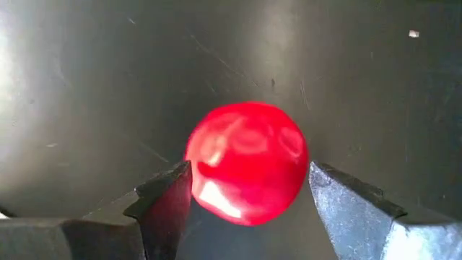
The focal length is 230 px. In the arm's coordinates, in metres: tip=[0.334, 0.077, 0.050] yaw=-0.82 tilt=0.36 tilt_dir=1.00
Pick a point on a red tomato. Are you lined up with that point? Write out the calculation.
Red tomato: at (247, 149)
Going straight down, the gripper lands at: (254, 172)
Offset right in the picture ≈ -0.003 m
Offset up in the picture ≈ 0.011 m
Picture right, in the arm's axes = (cos(yaw), sin(yaw)) = (cos(-0.82), sin(-0.82)) = (0.682, -0.731)
Picture up, in the arm's axes = (-sin(yaw), cos(yaw)) = (0.731, 0.682)
Move = offset right · picture right + offset up · picture up = -0.003 · (0.682, -0.731) + 0.011 · (0.731, 0.682) = (0.006, 0.010) m
Target = tip + move = (0.334, 0.077) + (0.006, 0.010) = (0.340, 0.087) m
Length of the move = √(0.006² + 0.010²) = 0.012 m
Lined up (within 0.02 m)? 0.012 < 0.02, so yes
